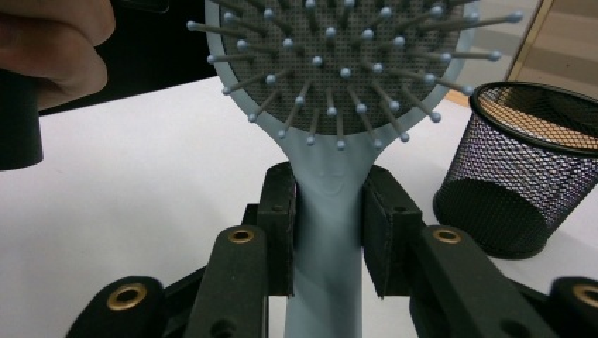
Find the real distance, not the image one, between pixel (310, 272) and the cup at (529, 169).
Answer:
Approximately 162 mm.
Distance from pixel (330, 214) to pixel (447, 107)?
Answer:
Approximately 386 mm.
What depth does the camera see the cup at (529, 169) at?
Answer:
Approximately 174 mm.
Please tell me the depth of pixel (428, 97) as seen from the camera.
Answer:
Approximately 71 mm.
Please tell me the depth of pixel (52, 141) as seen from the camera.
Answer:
Approximately 326 mm.
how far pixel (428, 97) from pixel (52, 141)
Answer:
Approximately 389 mm.
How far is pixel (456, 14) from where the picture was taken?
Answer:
Approximately 65 mm.
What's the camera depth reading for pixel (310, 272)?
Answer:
Approximately 80 mm.
